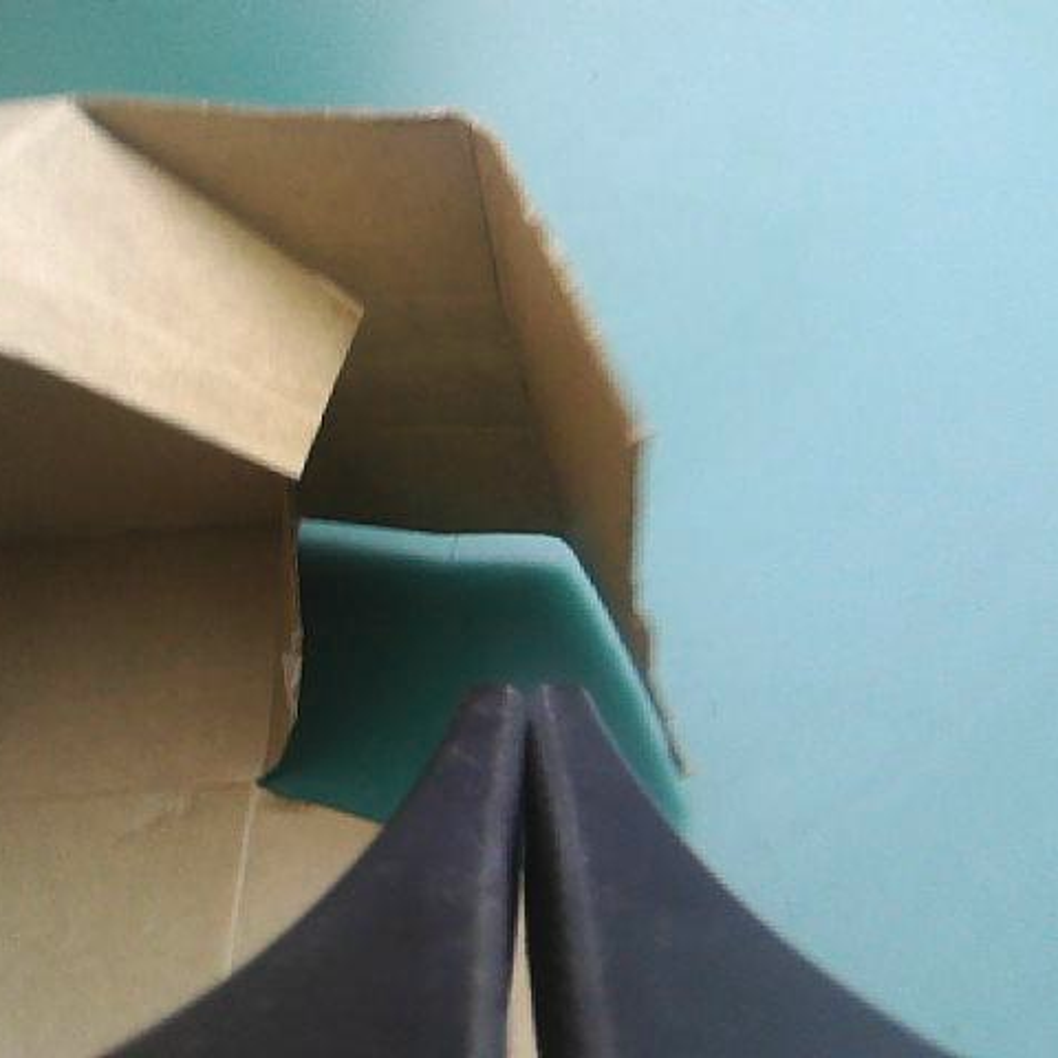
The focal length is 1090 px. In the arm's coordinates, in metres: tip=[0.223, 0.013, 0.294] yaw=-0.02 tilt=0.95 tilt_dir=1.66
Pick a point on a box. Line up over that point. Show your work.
Box: pixel (76, 538)
Going straight down, the gripper lands at: (622, 1029)
Offset right in the image ≈ -0.184 m
Offset up in the image ≈ 0.151 m
Image right, in the arm's axes = (cos(yaw), sin(yaw)) = (cos(-0.02), sin(-0.02)) = (1.000, -0.020)
Image up, in the arm's axes = (-sin(yaw), cos(yaw)) = (0.020, 1.000)
Move = offset right · image right + offset up · image up = -0.184 · (1.000, -0.020) + 0.151 · (0.020, 1.000) = (-0.181, 0.155) m
Goal = tip + move = (0.223, 0.013) + (-0.181, 0.155) = (0.042, 0.168) m
Distance to move = √((-0.181)² + 0.155²) = 0.238 m
Lined up before the move (within 0.02 m)? 0.238 ≥ 0.02, so no
